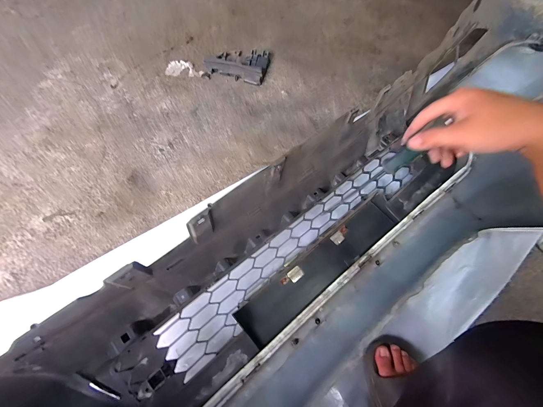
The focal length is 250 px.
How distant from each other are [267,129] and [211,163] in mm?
221

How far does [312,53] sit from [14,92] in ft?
3.65

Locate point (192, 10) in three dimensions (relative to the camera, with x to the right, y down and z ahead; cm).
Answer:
(-35.3, -86.0, 109.5)

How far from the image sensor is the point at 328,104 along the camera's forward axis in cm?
87.1

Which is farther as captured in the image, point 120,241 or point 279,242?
point 120,241

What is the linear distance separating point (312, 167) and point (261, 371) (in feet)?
1.49

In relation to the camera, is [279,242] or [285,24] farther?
[285,24]

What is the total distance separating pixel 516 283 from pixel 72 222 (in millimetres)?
1177

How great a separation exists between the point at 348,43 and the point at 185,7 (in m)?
0.74

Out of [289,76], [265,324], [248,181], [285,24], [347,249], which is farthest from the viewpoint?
[285,24]

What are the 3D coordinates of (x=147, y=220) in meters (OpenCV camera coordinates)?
(-0.347, 0.049, 0.685)

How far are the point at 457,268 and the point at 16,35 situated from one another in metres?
1.78

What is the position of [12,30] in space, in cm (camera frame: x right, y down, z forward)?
(-107.0, -71.2, 101.2)

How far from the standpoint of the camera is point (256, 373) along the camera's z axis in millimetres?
489

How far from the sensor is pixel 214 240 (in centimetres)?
48.6

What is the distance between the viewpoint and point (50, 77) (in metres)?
0.90

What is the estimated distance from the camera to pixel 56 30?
1.02 metres

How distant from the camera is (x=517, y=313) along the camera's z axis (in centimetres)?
58.6

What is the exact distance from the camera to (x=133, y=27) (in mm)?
1051

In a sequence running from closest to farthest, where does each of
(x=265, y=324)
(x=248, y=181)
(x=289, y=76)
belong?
1. (x=248, y=181)
2. (x=265, y=324)
3. (x=289, y=76)

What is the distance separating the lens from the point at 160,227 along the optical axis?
1.993ft

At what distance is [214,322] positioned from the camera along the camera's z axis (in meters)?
0.56

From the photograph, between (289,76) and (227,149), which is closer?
(227,149)
